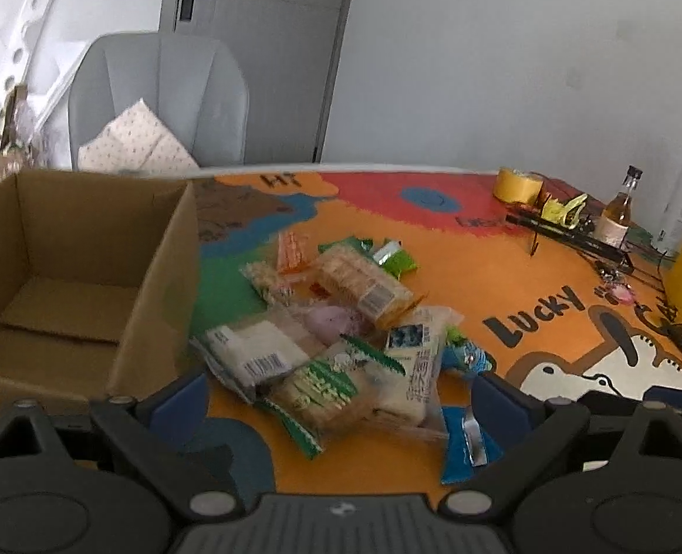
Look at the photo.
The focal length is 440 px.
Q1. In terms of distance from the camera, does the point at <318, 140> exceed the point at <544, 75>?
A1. yes

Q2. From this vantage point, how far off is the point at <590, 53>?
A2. 33.8 inches

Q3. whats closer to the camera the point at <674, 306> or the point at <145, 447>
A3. the point at <145, 447>

